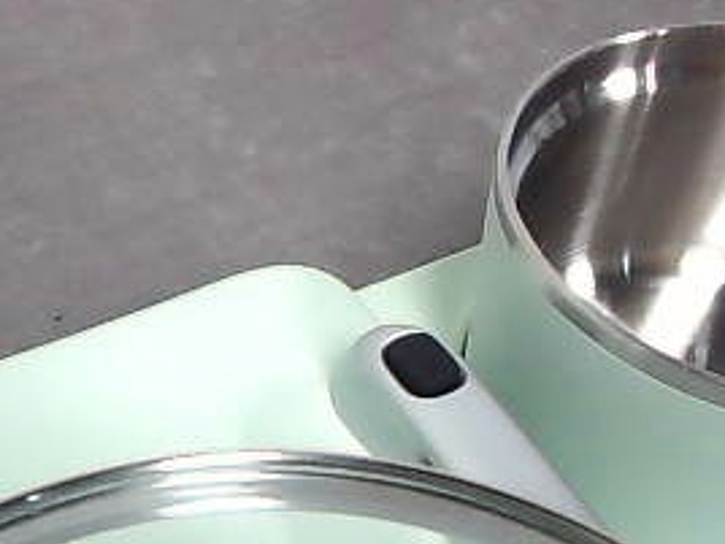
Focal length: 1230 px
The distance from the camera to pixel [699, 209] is 42.8 centimetres.
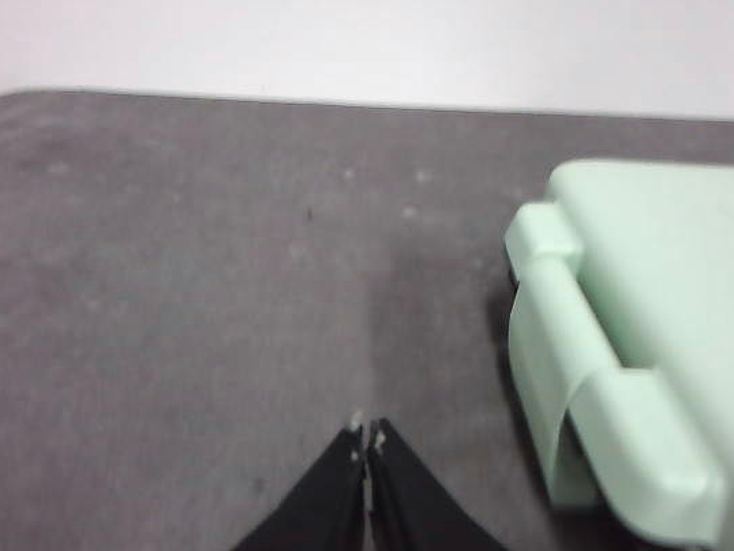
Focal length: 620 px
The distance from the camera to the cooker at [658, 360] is 20.6 centimetres.
